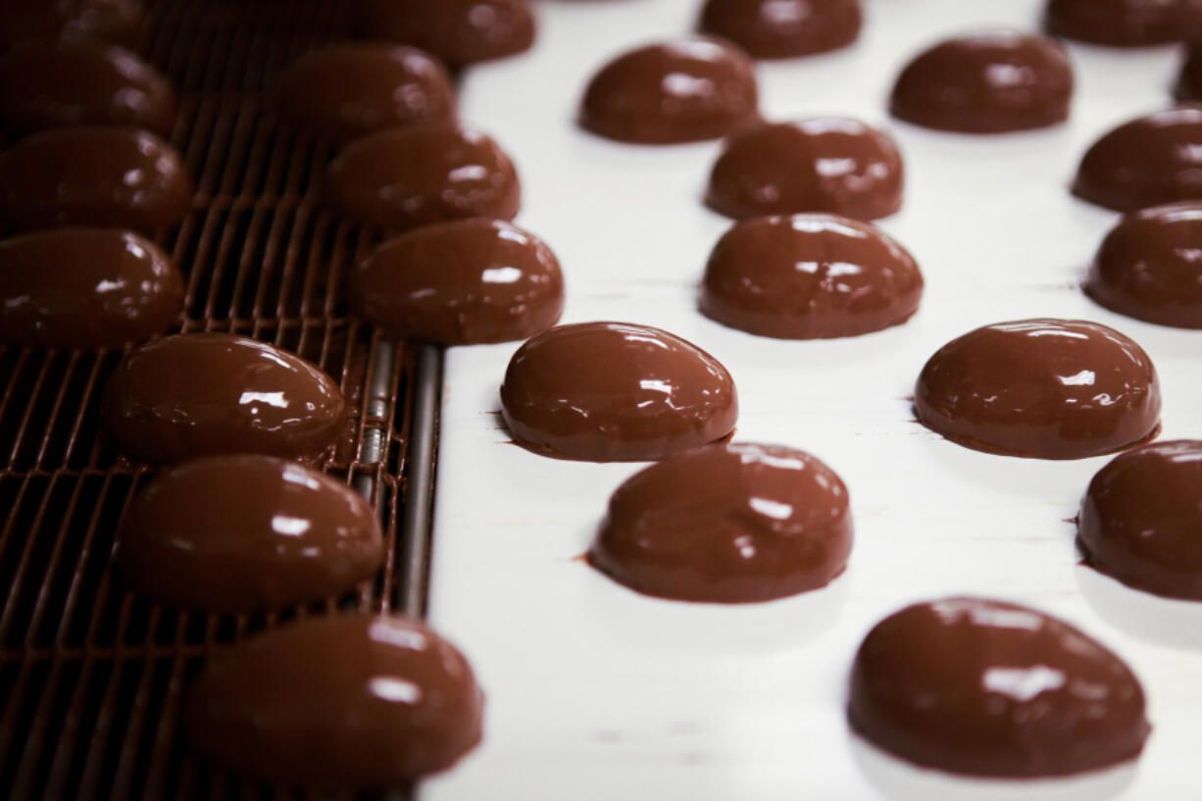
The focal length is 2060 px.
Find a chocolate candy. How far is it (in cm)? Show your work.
Position in the image: (336, 704)
Endpoints: (185, 711), (481, 699)
Size in pixels = √((481 − 185)² + (711 − 699)²) = 296 px
Real size ≈ 5.7 cm
Distance from the camera = focal length × real size / size in pixels = 2060 × 5.7 / 296 = 39.7 cm
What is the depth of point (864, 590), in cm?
44.9
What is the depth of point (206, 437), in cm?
47.9
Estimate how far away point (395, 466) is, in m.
0.501
